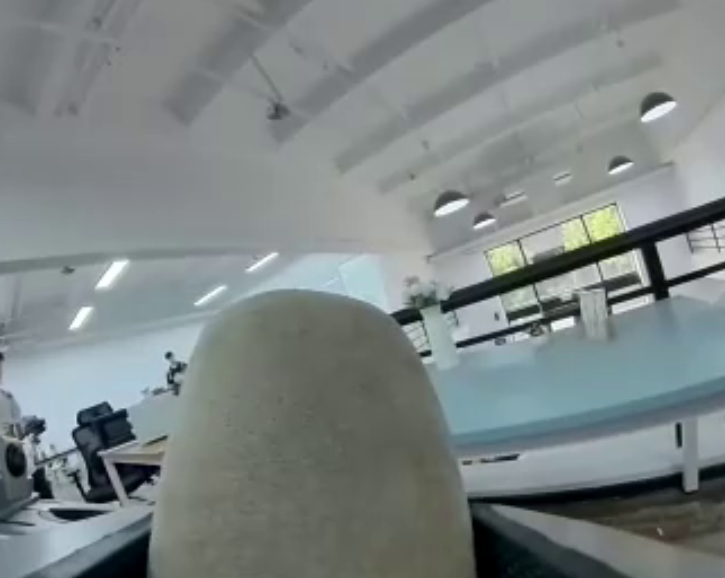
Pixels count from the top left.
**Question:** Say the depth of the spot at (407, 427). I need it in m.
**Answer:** The distance from the camera to the spot at (407, 427) comes out to 0.09 m.

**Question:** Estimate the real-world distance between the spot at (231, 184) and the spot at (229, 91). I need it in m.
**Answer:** The spot at (231, 184) and the spot at (229, 91) are 0.99 m apart.

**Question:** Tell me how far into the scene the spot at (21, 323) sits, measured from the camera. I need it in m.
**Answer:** The depth of the spot at (21, 323) is 3.44 m.

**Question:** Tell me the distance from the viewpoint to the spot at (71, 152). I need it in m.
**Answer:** The photo places the spot at (71, 152) at a depth of 2.22 m.

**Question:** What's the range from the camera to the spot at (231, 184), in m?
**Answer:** Measured from the camera, the spot at (231, 184) is 3.61 m away.

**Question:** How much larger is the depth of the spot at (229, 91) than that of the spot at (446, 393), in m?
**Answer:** With the spot at (446, 393) set to zero depth, the spot at (229, 91) sits at 2.12 m.

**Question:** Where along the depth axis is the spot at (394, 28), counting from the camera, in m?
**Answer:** Measured from the camera, the spot at (394, 28) is 3.25 m away.

